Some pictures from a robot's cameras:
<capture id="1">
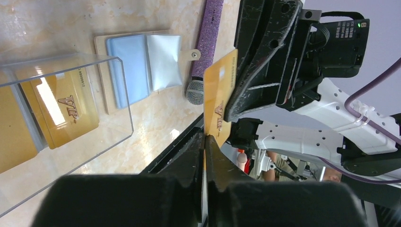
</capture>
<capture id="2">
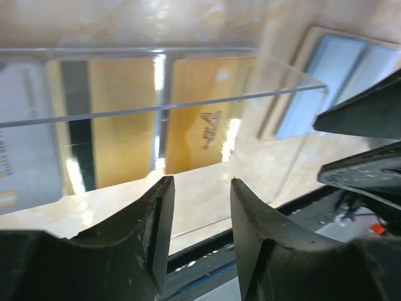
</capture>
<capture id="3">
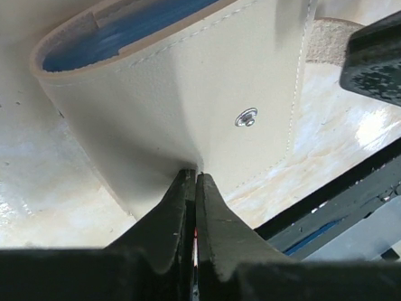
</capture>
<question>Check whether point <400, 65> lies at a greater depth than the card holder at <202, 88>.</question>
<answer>No.</answer>
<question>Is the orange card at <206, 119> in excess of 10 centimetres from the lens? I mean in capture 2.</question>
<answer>Yes.</answer>
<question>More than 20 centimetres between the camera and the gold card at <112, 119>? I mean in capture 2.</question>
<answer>No.</answer>
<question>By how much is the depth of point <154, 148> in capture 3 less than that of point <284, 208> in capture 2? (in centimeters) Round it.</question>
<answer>28 centimetres.</answer>
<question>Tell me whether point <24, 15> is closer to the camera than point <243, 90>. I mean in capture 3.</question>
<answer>Yes.</answer>
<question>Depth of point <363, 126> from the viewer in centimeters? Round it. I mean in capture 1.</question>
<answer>34 centimetres.</answer>
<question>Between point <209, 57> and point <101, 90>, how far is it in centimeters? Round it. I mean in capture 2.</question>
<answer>7 centimetres.</answer>
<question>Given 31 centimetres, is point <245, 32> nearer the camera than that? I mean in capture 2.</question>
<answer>Yes.</answer>
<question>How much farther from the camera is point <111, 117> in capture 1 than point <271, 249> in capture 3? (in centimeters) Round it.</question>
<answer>21 centimetres.</answer>
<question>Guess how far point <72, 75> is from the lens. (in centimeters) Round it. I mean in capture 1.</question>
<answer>23 centimetres.</answer>
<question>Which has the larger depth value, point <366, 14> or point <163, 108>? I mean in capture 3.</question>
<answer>Point <366, 14>.</answer>
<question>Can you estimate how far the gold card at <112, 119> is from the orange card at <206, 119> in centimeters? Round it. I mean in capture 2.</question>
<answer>7 centimetres.</answer>
